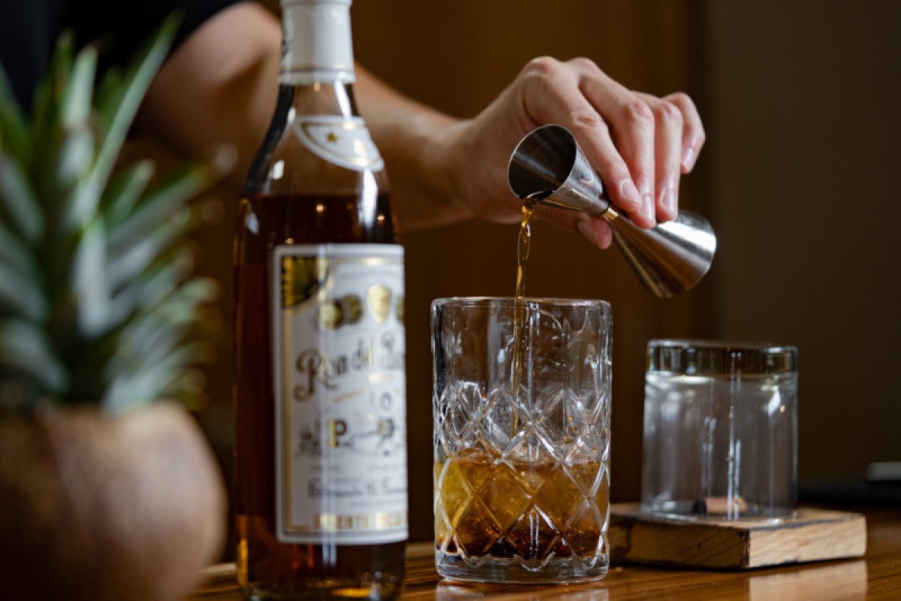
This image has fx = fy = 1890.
Please report how much more distance separates the camera from the jigger cone at pixel (586, 194) than from the spot at (272, 457). -> 0.160 m
Determine the distance from the white bottle label at pixel (341, 393) to the spot at (131, 3). -> 0.660 m
need distance the spot at (272, 457) to the crystal glass at pixel (521, 439) -> 0.162 m
Less than 0.5 m between the lens and the crystal glass at pixel (521, 439)? (yes/no) -> No
